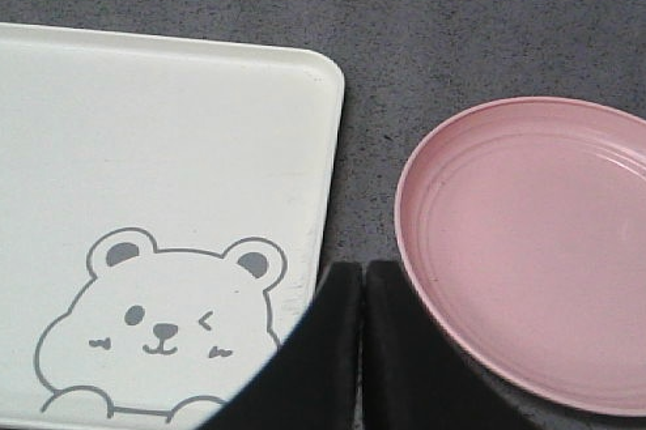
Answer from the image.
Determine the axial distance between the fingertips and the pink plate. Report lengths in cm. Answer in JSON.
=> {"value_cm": 20.7}
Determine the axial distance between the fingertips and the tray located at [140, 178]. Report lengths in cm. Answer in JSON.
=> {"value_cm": 25.1}
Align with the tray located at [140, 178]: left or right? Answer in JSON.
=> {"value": "left"}
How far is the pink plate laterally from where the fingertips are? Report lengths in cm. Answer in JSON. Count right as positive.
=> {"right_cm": 12.7}
